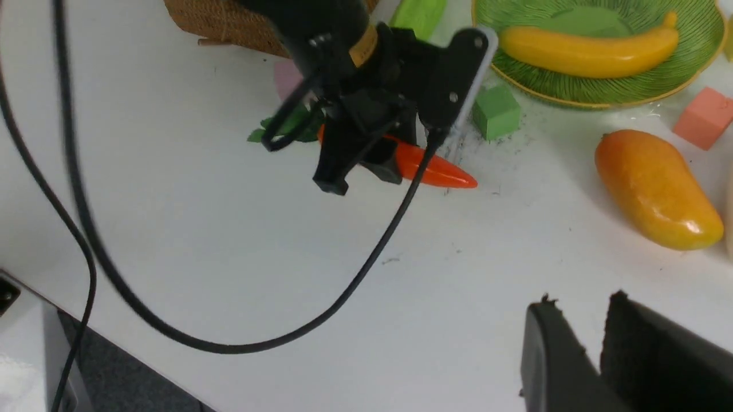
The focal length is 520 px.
the mango seen at x=650, y=182 actual length: 116 mm
less depth (the mango seen at x=650, y=182 vs the green plate seen at x=586, y=18): the mango
